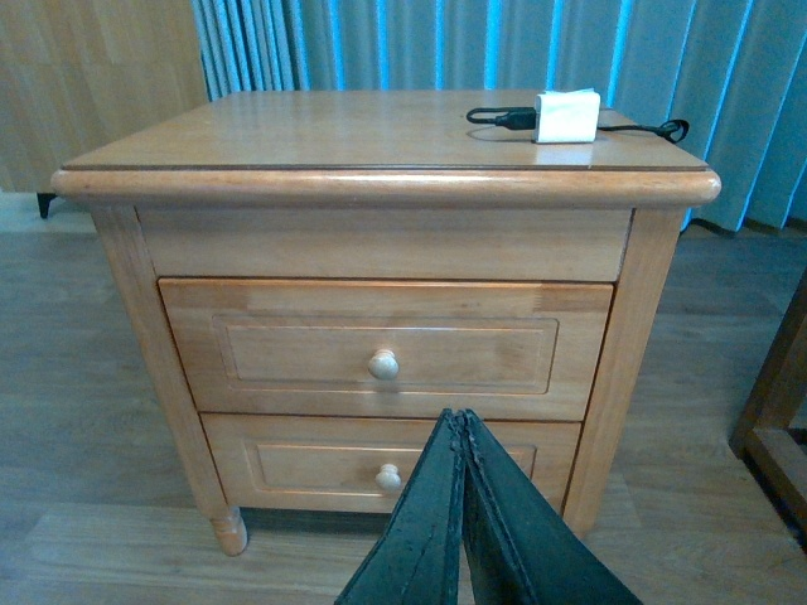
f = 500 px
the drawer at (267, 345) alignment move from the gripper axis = Left by 13 centimetres, then down by 18 centimetres.
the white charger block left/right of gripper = Right.
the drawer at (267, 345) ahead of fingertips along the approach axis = 29 centimetres.
